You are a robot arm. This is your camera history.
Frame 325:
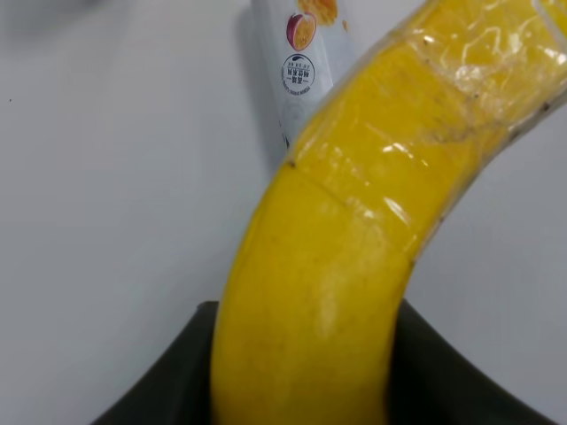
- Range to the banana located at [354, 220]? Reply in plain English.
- The camera is 8.3 cm from the banana located at [354, 220].
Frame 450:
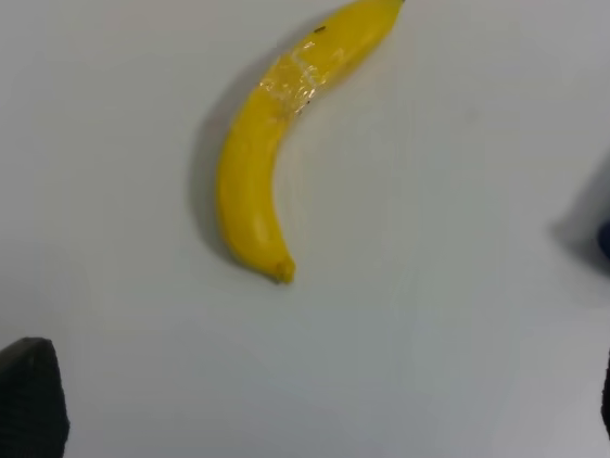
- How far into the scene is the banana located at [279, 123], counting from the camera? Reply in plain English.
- 36.0 cm, roughly.
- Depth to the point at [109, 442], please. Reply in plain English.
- It's roughly 34.2 cm from the lens.
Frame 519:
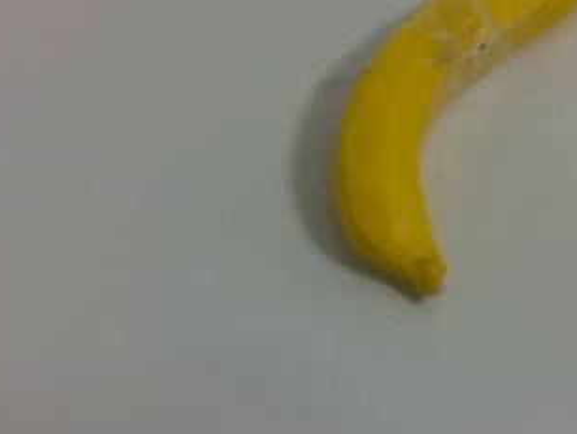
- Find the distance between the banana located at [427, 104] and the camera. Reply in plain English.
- I'd say 42.3 cm.
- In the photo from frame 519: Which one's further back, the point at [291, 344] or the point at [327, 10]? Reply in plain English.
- The point at [327, 10] is further away.
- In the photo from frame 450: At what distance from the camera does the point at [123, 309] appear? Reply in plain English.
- Somewhere near 35.6 cm.
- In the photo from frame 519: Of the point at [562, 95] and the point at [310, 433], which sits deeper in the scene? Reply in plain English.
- That would be the point at [562, 95].
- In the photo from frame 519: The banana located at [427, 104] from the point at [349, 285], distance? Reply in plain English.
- Best guess: 7.4 cm.
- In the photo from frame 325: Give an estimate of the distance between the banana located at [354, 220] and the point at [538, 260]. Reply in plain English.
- Roughly 25.7 cm in a straight line.
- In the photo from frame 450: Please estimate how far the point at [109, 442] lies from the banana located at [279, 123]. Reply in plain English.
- Looks like 18.8 cm.
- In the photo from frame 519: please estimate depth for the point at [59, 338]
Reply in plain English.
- Its depth is about 39.7 cm.
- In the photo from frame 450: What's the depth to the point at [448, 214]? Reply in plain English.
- Approximately 38.2 cm.
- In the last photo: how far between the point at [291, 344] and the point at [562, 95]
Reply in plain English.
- 15.1 cm or so.
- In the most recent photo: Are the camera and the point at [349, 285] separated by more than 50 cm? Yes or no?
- No
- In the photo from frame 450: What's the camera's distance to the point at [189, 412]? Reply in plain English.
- Estimated at 34.8 cm.
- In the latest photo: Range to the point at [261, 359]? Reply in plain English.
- 39.2 cm.
